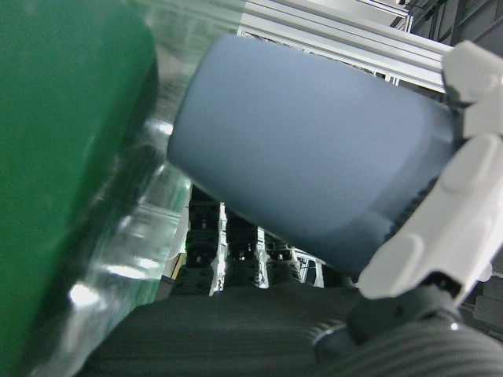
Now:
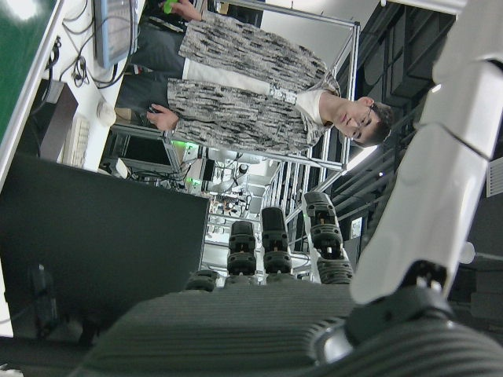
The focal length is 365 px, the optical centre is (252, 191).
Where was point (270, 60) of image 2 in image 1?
hidden
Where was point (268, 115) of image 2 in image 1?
hidden
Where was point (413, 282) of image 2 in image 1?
on the gripper
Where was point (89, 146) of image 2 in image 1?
hidden
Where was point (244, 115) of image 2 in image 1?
hidden
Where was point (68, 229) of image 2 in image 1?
hidden
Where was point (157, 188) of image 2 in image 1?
hidden
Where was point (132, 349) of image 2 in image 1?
on the gripper
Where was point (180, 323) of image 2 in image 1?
on the gripper
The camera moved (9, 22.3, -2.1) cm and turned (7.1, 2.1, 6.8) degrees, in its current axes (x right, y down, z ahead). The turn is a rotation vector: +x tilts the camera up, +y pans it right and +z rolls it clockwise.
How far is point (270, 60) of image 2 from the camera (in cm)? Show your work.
Same point in image 1: hidden, so can't triangulate
Depth by eye ≈ 152.6 cm
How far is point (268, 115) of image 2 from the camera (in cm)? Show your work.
Same point in image 1: hidden, so can't triangulate
Depth by eye ≈ 152.3 cm
